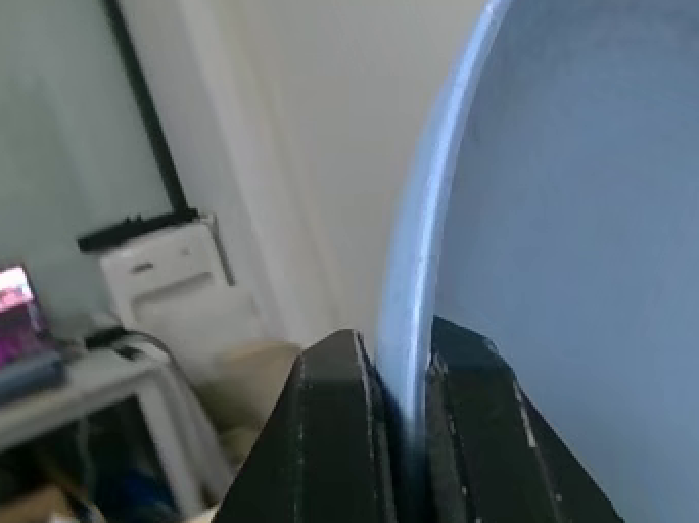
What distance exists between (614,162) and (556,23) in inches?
1.03

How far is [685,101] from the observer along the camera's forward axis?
156 mm

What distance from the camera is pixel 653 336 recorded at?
13.9 centimetres

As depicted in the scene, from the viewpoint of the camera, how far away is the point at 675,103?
15.4 cm

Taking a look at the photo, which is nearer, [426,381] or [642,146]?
[426,381]

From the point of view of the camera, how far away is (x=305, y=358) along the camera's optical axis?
3.27 inches

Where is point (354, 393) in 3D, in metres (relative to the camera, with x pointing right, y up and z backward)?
(0.000, -0.012, -0.075)

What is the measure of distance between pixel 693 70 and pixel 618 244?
0.043m

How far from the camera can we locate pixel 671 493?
0.439 ft

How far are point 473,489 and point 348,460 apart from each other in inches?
0.42

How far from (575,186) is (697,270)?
34mm

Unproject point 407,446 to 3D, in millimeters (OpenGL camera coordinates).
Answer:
(5, -17, -75)

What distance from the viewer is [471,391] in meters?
0.073

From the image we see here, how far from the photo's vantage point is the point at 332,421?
7.2 cm

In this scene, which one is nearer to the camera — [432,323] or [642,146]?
[432,323]

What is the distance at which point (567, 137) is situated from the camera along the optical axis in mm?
135

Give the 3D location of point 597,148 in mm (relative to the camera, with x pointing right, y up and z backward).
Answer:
(42, 19, -140)

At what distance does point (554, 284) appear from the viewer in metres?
0.128

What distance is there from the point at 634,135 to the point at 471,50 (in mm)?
61
